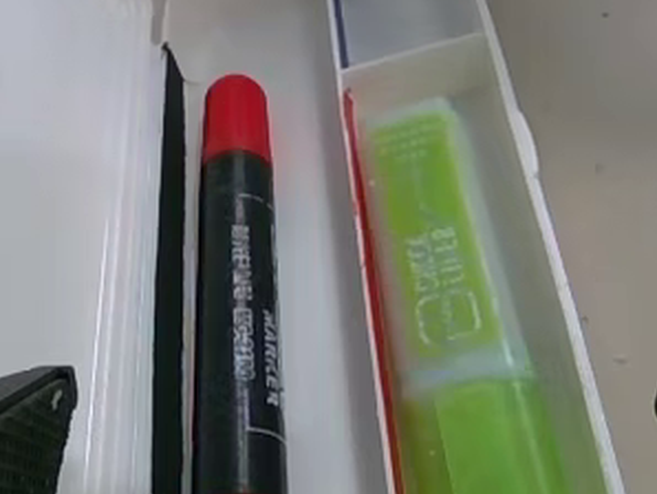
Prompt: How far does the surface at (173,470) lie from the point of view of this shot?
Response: 0.169 metres

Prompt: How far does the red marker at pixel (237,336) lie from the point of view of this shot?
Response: 0.179 metres

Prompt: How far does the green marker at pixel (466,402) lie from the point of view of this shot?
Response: 0.160 metres

